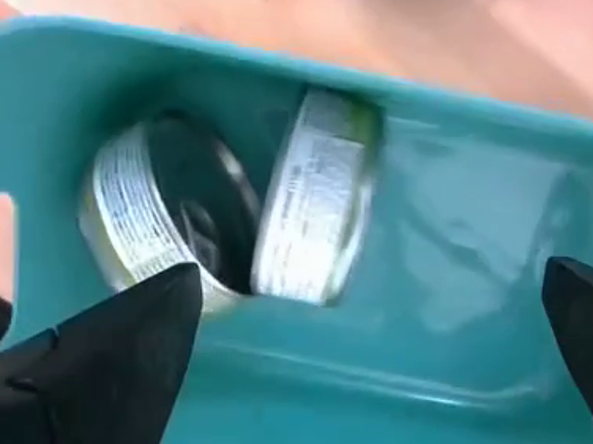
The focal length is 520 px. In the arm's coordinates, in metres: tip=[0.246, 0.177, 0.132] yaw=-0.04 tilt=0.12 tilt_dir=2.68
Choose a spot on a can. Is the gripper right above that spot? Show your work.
Can: at (313, 227)
Spot straight below the gripper: (389, 152)
Gap right in the picture ~ -0.026 m
Gap up in the picture ~ -0.011 m
Picture right, in the arm's axes = (cos(yaw), sin(yaw)) = (cos(-0.04), sin(-0.04)) = (0.999, -0.040)
Picture up, in the arm's axes = (-sin(yaw), cos(yaw)) = (0.040, 0.999)
Move = gap right * picture right + gap up * picture up = -0.026 * (0.999, -0.040) + (-0.011) * (0.040, 0.999) = (-0.026, -0.010) m
New position = tip + move = (0.246, 0.177) + (-0.026, -0.010) = (0.220, 0.167) m
Distance to move = sqrt((-0.026)**2 + (-0.010)**2) = 0.028 m
Lined up (within 0.02 m)? 0.028 >= 0.02, so no
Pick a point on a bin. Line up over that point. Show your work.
Bin: at (399, 388)
Spot straight below the gripper: (389, 152)
Gap right in the picture ~ 0.009 m
Gap up in the picture ~ -0.131 m
Picture right, in the arm's axes = (cos(yaw), sin(yaw)) = (cos(-0.04), sin(-0.04)) = (0.999, -0.040)
Picture up, in the arm's axes = (-sin(yaw), cos(yaw)) = (0.040, 0.999)
Move = gap right * picture right + gap up * picture up = 0.009 * (0.999, -0.040) + (-0.131) * (0.040, 0.999) = (0.004, -0.131) m
New position = tip + move = (0.246, 0.177) + (0.004, -0.131) = (0.250, 0.046) m
Distance to move = sqrt(0.004**2 + (-0.131)**2) = 0.131 m
Lined up already (within 0.02 m)? 0.131 >= 0.02, so no
